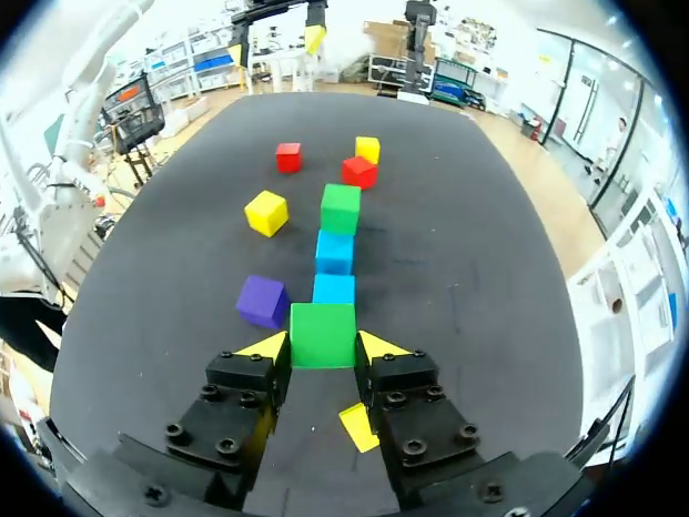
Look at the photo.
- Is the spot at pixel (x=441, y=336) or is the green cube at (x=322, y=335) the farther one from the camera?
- the spot at pixel (x=441, y=336)
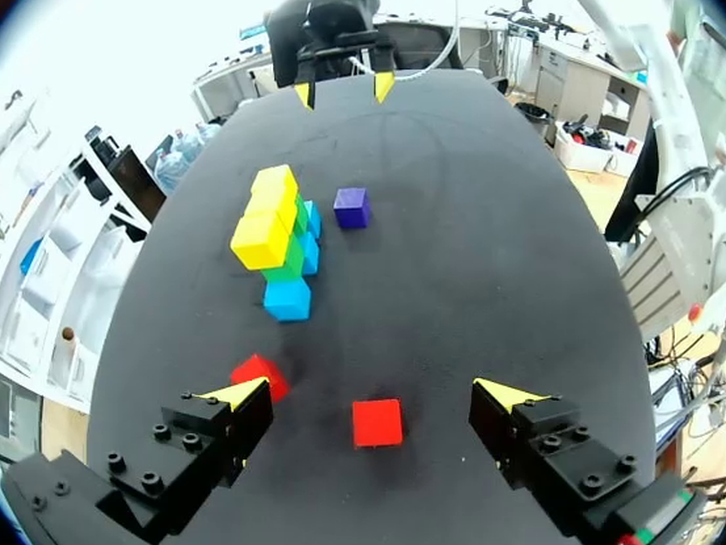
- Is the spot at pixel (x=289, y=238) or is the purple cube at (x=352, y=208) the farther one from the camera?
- the purple cube at (x=352, y=208)
